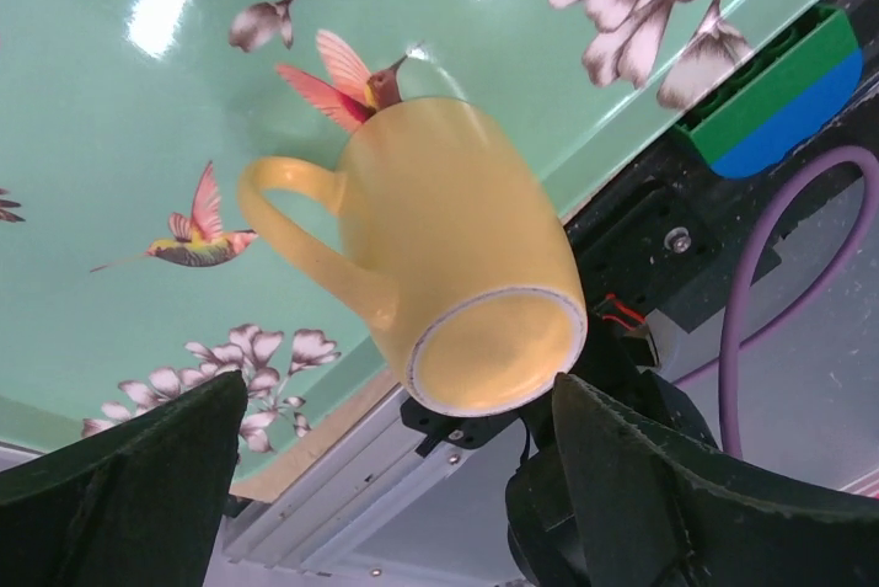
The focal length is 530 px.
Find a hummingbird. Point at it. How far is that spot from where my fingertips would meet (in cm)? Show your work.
Where the fingertips would meet: at (398, 383), depth ≈ 14.8 cm
Hummingbird: at (363, 91), depth ≈ 20.0 cm
Forward = object depth − fingertip depth = 20.0 − 14.8 = 5.2 cm
Right of the fingertips ≈ -1.6 cm
Down from the fingertips ≈ -10.2 cm
Total distance = √(forward² + right² + down²) = √(5.2² + (-1.6)² + (-10.2)²) = 11.6 cm
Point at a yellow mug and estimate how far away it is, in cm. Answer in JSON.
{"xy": [453, 273], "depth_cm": 14.4}
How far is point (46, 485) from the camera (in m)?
0.072
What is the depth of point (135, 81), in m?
0.182
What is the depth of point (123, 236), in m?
0.218
